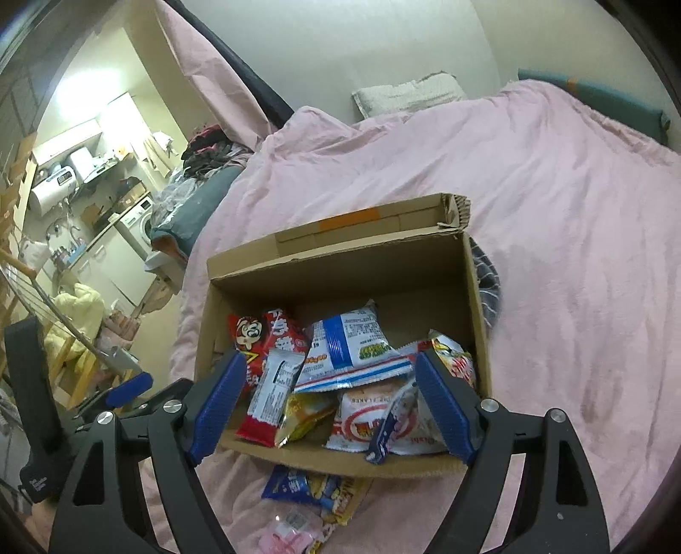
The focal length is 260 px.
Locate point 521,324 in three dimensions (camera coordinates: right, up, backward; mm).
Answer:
(220, -46, -240)

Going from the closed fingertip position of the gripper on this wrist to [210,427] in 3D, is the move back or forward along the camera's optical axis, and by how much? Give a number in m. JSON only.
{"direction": "back", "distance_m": 0.058}

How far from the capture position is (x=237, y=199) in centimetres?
62.6

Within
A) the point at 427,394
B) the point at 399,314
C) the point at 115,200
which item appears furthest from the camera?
the point at 115,200

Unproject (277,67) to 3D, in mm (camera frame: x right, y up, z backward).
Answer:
(-306, 1253, -1117)

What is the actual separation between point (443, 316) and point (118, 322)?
240.1cm

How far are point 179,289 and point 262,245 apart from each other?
2.603 ft

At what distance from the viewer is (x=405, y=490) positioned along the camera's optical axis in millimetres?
182

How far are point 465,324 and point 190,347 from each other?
46.4cm

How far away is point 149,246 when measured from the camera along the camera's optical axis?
2261 millimetres

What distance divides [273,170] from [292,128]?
0.243 meters

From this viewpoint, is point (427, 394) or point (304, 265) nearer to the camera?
point (427, 394)

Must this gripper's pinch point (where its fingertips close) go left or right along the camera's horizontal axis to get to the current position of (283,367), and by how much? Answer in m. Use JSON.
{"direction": "left", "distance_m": 0.048}

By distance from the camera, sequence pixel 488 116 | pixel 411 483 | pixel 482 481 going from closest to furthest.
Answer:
pixel 482 481 < pixel 411 483 < pixel 488 116

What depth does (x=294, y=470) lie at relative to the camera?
205 millimetres

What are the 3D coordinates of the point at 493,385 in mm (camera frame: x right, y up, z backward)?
(168, -104, -217)

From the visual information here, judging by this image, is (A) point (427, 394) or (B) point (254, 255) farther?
(B) point (254, 255)

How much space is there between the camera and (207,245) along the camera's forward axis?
0.531m

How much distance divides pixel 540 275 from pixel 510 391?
15.9cm

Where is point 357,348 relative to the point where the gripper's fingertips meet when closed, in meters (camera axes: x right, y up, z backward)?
(0.023, -0.021, -0.098)

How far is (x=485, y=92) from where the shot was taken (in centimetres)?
105.4

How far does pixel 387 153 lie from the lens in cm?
74.2

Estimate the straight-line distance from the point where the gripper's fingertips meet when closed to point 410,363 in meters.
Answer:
0.109

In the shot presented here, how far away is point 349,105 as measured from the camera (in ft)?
4.211

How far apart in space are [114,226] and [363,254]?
282.3 cm

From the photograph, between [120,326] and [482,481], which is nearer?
[482,481]

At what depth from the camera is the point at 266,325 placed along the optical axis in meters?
0.293
